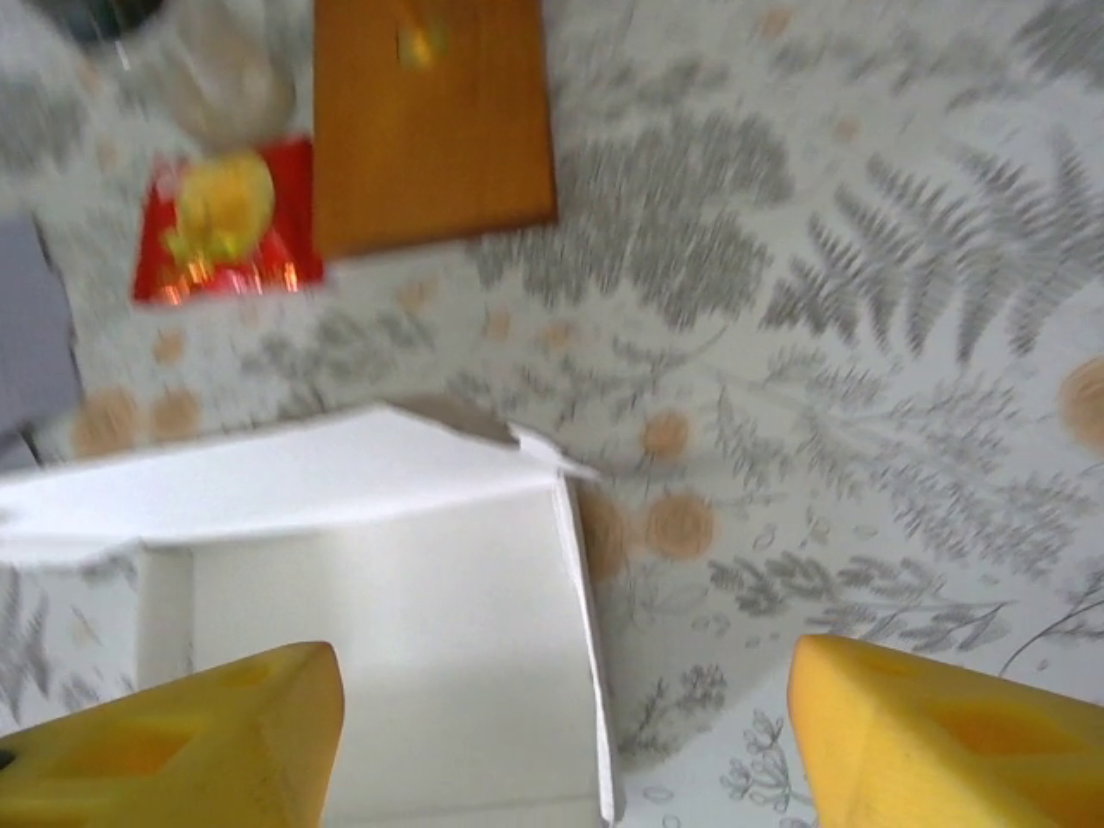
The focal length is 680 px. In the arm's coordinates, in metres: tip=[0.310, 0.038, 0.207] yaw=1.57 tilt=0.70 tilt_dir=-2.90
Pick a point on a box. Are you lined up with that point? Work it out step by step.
Box: pixel (399, 640)
Where the gripper would land if lowered vertically: (656, 604)
Error right in the image ≈ -0.114 m
Error up in the image ≈ -0.015 m
Image right, in the arm's axes = (cos(yaw), sin(yaw)) = (cos(1.57), sin(1.57)) = (0.001, 1.000)
Image up, in the arm's axes = (-sin(yaw), cos(yaw)) = (-1.000, 0.001)
Move = error right × image right + error up × image up = -0.114 × (0.001, 1.000) + (-0.015) × (-1.000, 0.001) = (0.015, -0.114) m
Target = tip + move = (0.310, 0.038) + (0.015, -0.114) = (0.325, -0.076) m
Length of the move = √(0.015² + (-0.114)²) = 0.115 m
Lined up (within 0.02 m)? 0.115 ≥ 0.02, so no
